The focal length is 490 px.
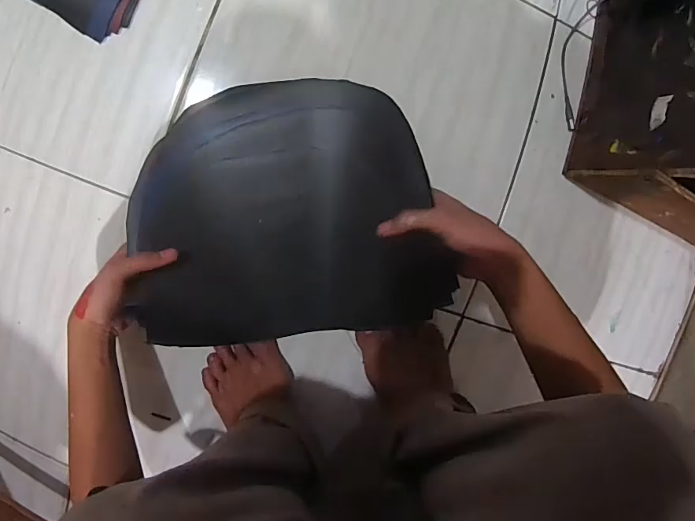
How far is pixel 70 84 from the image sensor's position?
47.3 cm

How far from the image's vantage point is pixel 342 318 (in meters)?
0.51

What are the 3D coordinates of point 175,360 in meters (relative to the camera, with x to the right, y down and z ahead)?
(-0.200, 0.123, 0.545)

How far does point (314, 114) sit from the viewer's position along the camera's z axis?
46.9 cm

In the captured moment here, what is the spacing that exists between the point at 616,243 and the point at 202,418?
0.59 m

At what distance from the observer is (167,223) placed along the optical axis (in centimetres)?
45.9

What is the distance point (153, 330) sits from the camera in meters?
0.47

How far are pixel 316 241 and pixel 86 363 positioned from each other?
0.844 feet

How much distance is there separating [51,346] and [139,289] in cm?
19.3

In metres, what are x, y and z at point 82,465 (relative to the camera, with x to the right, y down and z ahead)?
(-0.247, 0.209, 0.392)

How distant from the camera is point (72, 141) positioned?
1.603 feet

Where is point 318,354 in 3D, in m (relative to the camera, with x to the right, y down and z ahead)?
(-0.033, 0.115, 0.584)

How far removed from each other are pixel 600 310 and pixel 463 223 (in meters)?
0.33

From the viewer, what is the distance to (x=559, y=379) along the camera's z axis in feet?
1.40

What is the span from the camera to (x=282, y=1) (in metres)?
0.49

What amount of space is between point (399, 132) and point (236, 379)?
1.074ft

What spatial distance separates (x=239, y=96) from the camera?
1.580ft

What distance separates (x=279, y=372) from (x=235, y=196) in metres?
0.21
